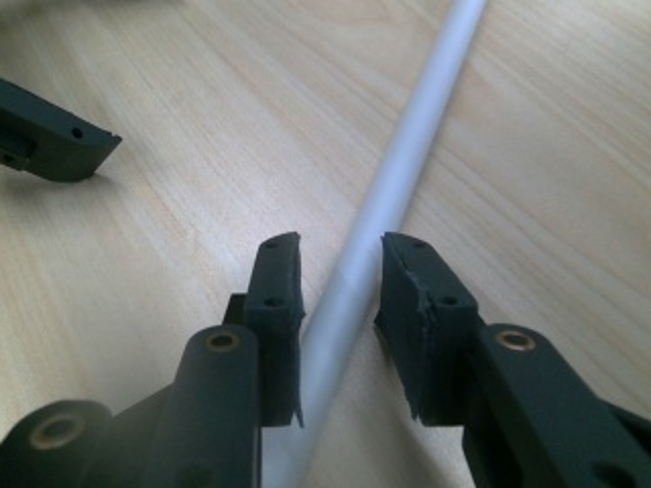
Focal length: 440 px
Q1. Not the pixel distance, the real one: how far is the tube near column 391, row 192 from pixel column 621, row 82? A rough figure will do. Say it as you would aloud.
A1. One hundred one millimetres.

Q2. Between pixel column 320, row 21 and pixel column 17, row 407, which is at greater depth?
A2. Pixel column 320, row 21.

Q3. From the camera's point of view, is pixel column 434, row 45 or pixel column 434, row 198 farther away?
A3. Pixel column 434, row 45.

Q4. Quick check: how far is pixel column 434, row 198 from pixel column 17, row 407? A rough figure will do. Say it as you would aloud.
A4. One hundred twenty-three millimetres.

